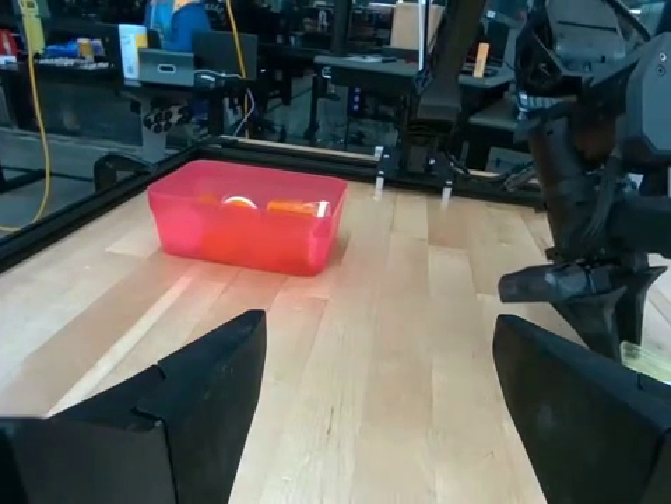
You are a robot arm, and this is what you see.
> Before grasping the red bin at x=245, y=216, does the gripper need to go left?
yes
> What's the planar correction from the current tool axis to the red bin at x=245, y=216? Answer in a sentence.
It's 10 cm to the left and 5 cm down in the gripper's frame.
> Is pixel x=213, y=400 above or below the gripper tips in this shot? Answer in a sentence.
Pixel x=213, y=400 appears below the gripper tips in the shot.
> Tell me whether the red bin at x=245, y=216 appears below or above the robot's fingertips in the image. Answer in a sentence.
The red bin at x=245, y=216 appears above the robot's fingertips in the image.
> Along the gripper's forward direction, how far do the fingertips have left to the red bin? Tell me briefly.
Around 31 cm to go.
